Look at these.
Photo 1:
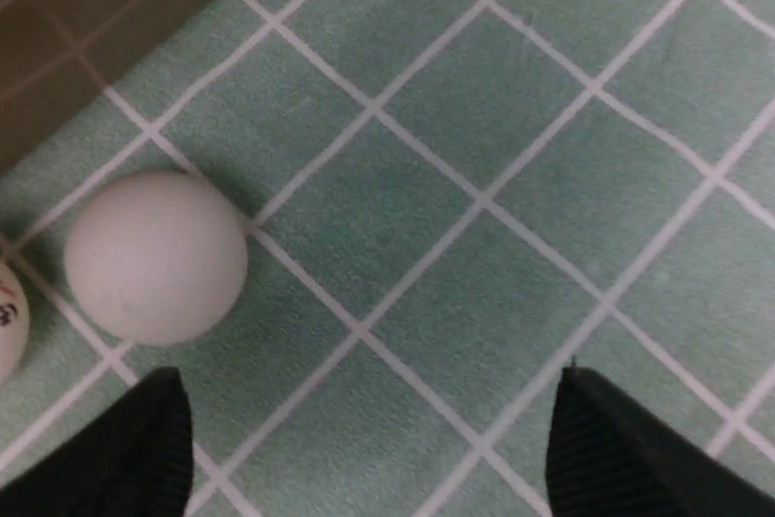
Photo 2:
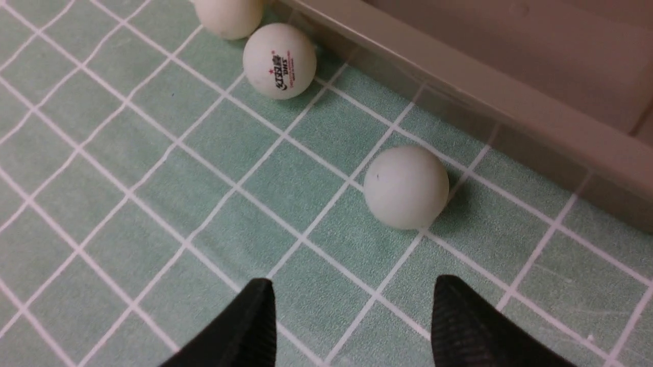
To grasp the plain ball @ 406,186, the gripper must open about 1.5 inches.
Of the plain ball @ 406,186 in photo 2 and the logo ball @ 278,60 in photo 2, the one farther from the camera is the logo ball.
